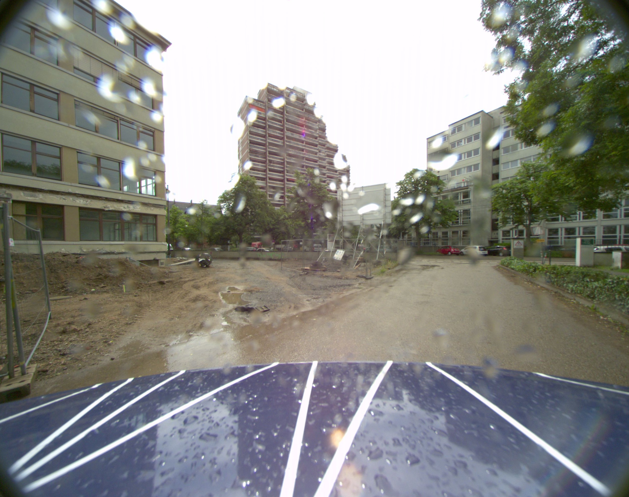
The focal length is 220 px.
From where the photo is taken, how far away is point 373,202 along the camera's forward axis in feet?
63.9

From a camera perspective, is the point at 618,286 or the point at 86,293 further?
the point at 86,293

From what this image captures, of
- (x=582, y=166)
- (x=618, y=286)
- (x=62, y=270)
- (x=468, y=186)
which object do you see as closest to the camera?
(x=618, y=286)

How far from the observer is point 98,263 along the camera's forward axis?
9.98 m

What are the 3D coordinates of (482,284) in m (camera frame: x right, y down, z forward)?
(6.73, 1.34, 8.94)

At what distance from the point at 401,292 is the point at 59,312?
1011cm

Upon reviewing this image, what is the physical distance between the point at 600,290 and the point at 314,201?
22.4 metres

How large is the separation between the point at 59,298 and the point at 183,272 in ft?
24.6

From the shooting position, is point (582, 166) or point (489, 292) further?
point (489, 292)

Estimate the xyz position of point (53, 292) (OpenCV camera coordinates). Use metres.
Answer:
(-9.15, 1.45, 7.69)

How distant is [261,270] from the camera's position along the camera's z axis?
52.9ft

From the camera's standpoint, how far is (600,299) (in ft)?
15.6

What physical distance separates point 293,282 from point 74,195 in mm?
18288

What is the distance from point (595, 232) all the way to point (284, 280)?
48.3 meters

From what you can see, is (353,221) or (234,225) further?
(234,225)

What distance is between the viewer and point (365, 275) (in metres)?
12.1

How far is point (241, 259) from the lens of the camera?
95.3 ft

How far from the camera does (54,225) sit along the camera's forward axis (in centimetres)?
1877

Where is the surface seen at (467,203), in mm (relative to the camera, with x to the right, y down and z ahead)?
(26808, -8277, 39032)

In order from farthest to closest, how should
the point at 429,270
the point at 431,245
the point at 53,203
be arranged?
the point at 431,245, the point at 53,203, the point at 429,270

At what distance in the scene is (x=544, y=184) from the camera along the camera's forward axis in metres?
7.14

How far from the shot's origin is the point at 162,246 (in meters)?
21.1

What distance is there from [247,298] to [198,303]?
1459 mm
